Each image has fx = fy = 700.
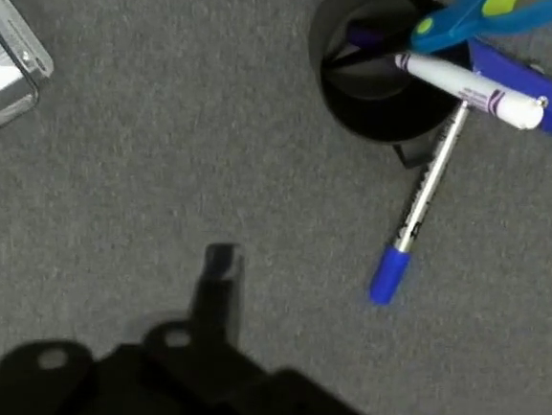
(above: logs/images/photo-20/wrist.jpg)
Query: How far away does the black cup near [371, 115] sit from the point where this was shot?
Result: 0.420 metres
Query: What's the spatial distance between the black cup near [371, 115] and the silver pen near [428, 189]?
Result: 0.097 metres
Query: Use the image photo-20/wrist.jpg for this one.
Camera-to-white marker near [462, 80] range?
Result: 0.348 metres
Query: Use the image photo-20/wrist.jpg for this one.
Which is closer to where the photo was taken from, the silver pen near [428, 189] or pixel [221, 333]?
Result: Pixel [221, 333]
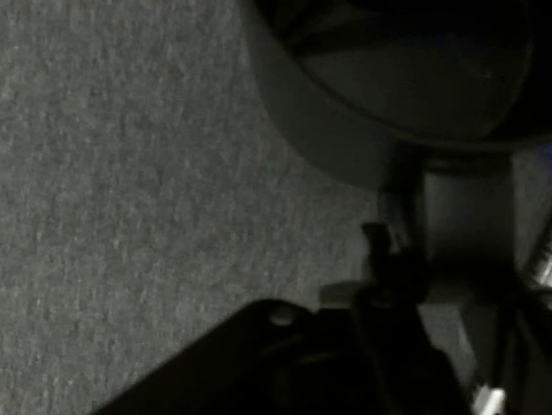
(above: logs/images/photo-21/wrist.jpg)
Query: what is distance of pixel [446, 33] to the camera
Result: 0.187 metres
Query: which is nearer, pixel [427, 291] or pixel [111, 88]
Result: Pixel [427, 291]
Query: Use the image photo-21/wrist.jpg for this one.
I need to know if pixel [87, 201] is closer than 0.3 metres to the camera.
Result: Yes
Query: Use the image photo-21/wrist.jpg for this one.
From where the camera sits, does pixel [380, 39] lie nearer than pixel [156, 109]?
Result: Yes
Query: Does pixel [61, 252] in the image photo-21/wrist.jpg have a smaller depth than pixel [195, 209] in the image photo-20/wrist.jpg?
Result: Yes
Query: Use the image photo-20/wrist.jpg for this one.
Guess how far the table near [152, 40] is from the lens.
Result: 0.463 metres
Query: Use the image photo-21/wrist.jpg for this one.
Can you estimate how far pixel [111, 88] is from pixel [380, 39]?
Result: 0.092 metres
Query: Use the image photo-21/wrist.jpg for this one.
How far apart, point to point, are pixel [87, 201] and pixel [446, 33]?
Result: 0.130 metres
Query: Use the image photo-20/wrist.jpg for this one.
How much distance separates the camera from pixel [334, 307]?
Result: 0.544 metres
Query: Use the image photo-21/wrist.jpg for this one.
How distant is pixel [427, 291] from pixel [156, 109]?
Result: 0.122 metres
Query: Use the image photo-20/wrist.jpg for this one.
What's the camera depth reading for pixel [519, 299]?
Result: 0.542 metres
